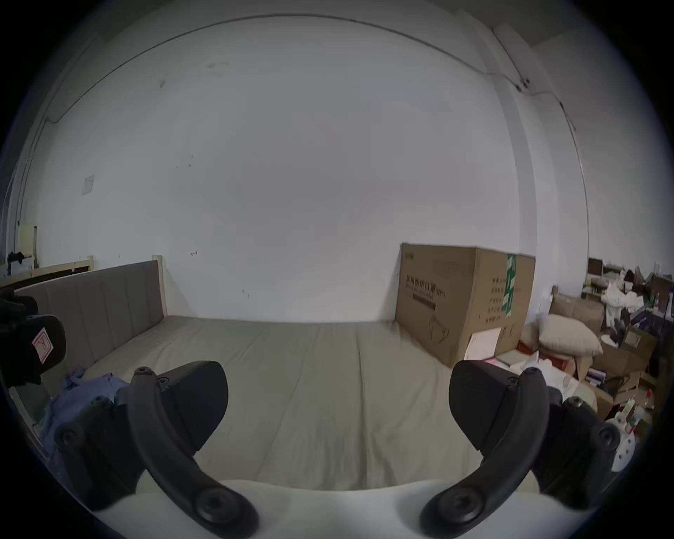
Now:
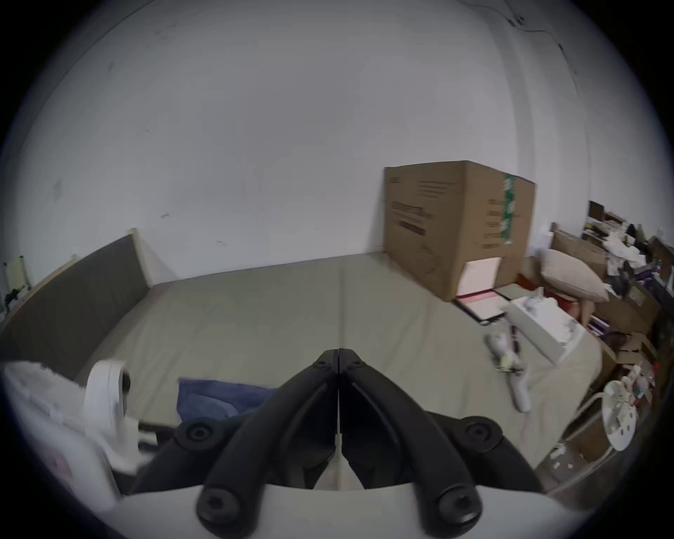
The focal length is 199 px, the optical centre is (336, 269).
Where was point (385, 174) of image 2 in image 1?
[402, 250]
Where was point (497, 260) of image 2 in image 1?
[499, 330]
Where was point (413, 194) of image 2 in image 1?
[427, 272]
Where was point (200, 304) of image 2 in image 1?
[219, 348]
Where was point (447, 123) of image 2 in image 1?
[459, 202]
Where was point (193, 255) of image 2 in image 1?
[214, 299]
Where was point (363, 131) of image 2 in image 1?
[387, 209]
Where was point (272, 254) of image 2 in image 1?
[291, 313]
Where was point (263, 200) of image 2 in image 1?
[291, 262]
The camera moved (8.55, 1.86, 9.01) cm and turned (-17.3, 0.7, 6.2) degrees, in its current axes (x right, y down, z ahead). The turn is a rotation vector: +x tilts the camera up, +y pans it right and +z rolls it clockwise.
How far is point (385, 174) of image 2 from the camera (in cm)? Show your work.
Match in image 1: (402, 250)
Lens distortion: too large to triangulate
Depth ~ 98.9 cm
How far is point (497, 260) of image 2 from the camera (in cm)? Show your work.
Match in image 1: (499, 330)
Lens distortion: too large to triangulate
Depth ~ 62.2 cm
